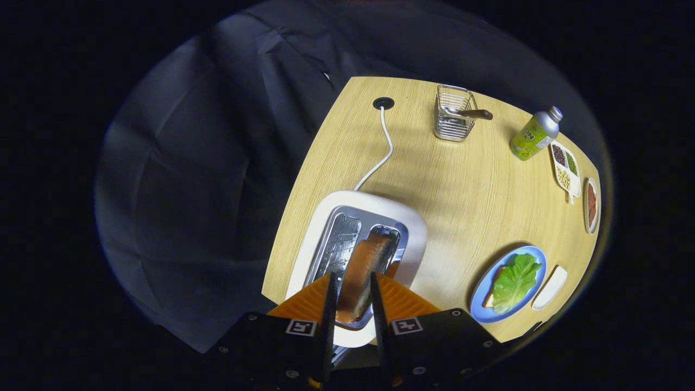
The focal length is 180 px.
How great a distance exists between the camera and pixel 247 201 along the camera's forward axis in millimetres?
626

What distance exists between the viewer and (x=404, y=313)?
7.8 centimetres

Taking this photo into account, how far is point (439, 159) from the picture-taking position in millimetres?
328

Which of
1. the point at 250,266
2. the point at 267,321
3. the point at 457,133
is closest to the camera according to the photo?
the point at 267,321

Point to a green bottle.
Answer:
(535, 136)

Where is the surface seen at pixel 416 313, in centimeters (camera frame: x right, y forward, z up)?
(3.6, 7.7, -7.2)

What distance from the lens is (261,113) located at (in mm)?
584

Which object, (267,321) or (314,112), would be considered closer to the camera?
(267,321)

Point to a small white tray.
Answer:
(549, 288)

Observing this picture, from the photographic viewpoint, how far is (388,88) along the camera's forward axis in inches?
16.08

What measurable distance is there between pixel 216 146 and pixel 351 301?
0.65 meters

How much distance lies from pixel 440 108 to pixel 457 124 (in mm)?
50

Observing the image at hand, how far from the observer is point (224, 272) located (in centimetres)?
47.9

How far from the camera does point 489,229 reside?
26.6 cm

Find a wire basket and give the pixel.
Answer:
(453, 117)

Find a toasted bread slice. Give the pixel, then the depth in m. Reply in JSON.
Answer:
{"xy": [365, 271], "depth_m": 0.139}

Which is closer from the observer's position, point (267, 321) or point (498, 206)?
point (267, 321)

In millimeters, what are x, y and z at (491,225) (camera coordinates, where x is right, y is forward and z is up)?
(270, 267, -52)

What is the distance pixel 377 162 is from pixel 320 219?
0.23 m

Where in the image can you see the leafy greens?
(515, 281)

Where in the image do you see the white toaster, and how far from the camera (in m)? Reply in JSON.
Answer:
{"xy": [415, 233], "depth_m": 0.159}

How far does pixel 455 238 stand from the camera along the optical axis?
0.942 ft

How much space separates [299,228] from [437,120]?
1.304 ft
